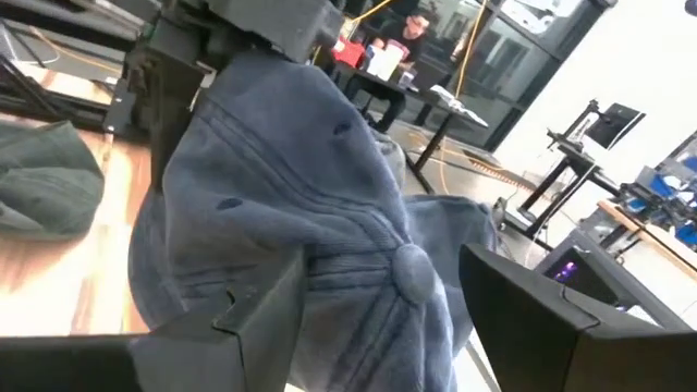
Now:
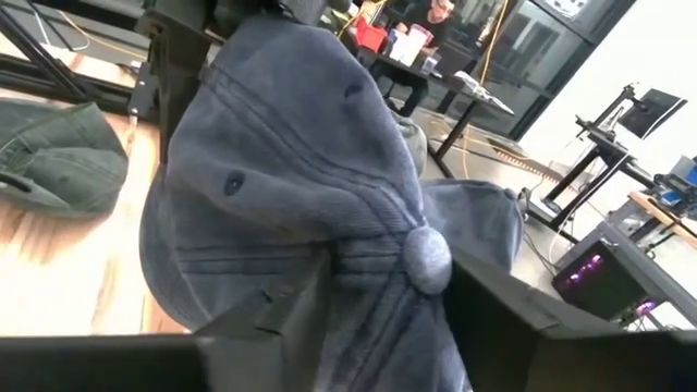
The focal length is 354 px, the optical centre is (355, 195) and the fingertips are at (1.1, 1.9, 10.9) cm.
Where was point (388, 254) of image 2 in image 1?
[379, 268]
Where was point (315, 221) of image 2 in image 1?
[306, 242]
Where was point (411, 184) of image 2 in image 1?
[397, 208]
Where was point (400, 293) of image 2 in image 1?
[391, 303]
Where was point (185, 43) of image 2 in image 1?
[179, 76]
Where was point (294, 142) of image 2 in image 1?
[287, 174]
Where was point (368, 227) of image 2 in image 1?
[359, 245]
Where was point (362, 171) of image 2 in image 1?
[351, 199]
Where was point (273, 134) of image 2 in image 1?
[267, 166]
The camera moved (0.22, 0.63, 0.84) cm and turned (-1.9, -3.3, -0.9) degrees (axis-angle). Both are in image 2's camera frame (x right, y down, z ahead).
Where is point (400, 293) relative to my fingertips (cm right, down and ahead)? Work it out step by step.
In image 1: (391, 303)
Lens distortion: too large to triangulate
Depth ≈ 10.0 cm
Right of the camera = (x - centre x) * depth / focal length = (400 - 355) * 10.0 / 354 = 1.3 cm
Down from the camera = (y - centre y) * depth / focal length = (293 - 195) * 10.0 / 354 = 2.8 cm
From the fingertips = (right, down, depth) - fingertips = (1.3, 2.8, 10.0) - (1.1, 1.9, 10.9) = (0.2, 0.9, -0.9) cm
Between the fingers? yes
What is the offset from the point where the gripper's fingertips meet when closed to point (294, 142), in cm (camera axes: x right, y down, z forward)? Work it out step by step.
In image 1: (287, 174)
Lens distortion: small
Corrected for the turn = (287, 174) rotated by (1.9, 3.3, 0.9) degrees = (308, 162)
Parallax in y = 162 - 142 = 20 px
Pixels from centre = 162 - 195 = -33 px
Depth = (focal length * move down - pixels from centre * move ahead) / parallax = (354 * 0.63 - (-33) * 0.84) / 20 = (223.02 - (-27.72)) / 20 = 250.74 / 20 = 12.5 cm
Right of the camera = (x - centre x) * depth / focal length = (294 - 355) * 12.5 / 354 = -2.2 cm
Down from the camera = (y - centre y) * depth / focal length = (142 - 195) * 12.5 / 354 = -1.9 cm
From the fingertips = (right, down, depth) - fingertips = (-2.2, -1.9, 12.5) - (1.1, 1.9, 10.9) = (-3.3, -3.8, 1.6) cm
Between the fingers? no
